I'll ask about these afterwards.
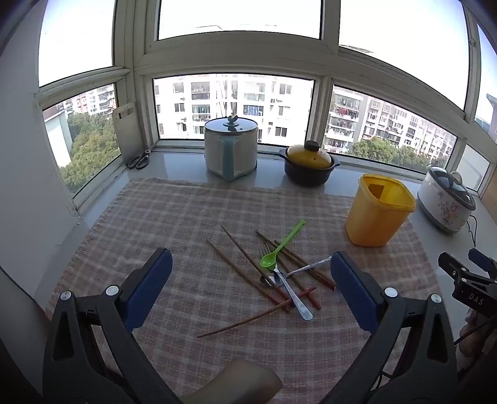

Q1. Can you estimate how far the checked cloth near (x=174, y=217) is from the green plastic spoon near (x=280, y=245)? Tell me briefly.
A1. Estimated: 26.1 cm.

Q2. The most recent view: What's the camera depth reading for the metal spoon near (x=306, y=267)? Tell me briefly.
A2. 34.0 cm from the camera.

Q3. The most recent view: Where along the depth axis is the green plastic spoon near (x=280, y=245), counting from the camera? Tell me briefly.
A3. I'd say 38.0 cm.

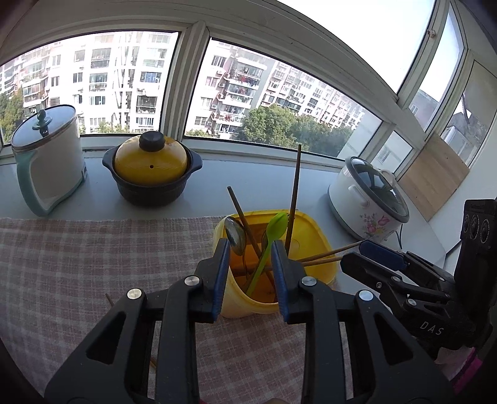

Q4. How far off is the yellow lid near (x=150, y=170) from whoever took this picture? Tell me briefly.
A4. 28.2 cm or so.

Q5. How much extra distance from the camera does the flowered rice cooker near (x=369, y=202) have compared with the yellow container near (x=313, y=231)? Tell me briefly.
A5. By about 15.3 cm.

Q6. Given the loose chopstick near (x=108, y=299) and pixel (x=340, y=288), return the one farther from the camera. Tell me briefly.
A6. That's pixel (x=340, y=288).

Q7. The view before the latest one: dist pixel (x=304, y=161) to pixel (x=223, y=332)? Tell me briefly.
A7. approx 46.7 cm

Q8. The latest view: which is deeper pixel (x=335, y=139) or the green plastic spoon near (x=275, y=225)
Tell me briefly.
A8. Looks like pixel (x=335, y=139).

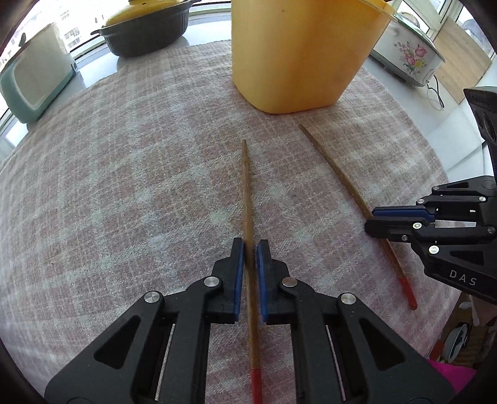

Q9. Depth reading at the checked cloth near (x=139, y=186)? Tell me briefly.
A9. 13.3 cm, roughly.

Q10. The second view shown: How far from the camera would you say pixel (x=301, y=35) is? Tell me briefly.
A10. About 30.8 cm from the camera.

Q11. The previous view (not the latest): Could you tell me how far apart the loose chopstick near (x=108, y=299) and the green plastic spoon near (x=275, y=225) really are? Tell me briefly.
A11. 26.3 cm

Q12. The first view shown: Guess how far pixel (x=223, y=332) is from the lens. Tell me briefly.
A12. It's 24.7 cm away.

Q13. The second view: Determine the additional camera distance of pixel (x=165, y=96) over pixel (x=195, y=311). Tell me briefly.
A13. 31.7 cm behind.

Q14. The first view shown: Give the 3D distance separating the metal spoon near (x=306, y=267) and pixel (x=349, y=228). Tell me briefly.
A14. Estimated: 15.8 cm.

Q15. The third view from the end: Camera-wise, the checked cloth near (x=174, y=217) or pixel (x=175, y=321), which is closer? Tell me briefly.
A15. pixel (x=175, y=321)

